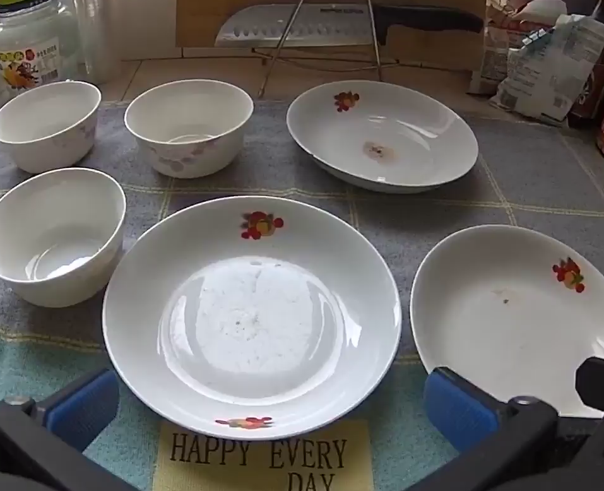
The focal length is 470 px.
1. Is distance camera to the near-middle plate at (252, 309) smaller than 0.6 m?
yep
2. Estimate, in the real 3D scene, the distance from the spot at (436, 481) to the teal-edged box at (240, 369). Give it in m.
not visible
